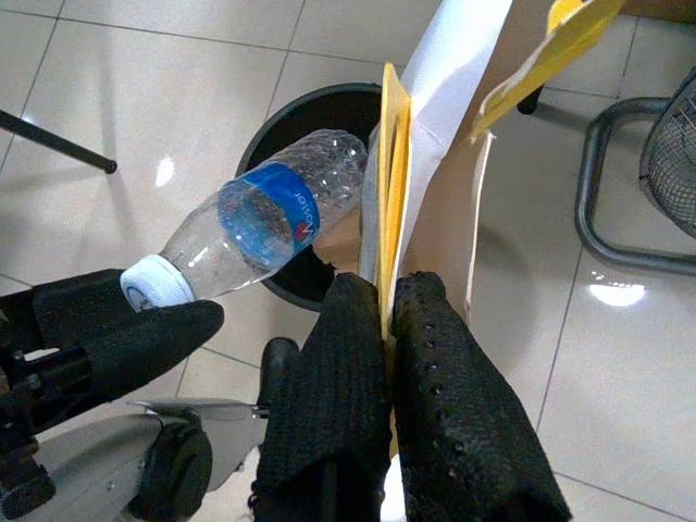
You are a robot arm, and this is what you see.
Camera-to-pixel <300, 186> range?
25.3 centimetres
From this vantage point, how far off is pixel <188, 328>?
18.9 centimetres
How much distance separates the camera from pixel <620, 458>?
58.8 centimetres
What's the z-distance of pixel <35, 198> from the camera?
89.0 centimetres
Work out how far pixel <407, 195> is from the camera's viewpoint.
8.8 centimetres
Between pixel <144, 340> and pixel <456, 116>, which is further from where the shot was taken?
pixel <144, 340>
